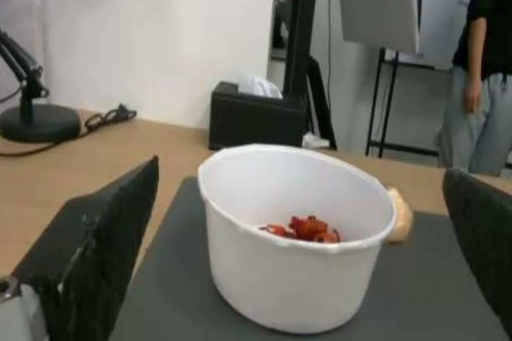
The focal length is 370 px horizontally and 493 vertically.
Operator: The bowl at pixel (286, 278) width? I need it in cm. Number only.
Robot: 18.6
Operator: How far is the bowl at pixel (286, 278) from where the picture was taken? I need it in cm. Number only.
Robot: 34.7
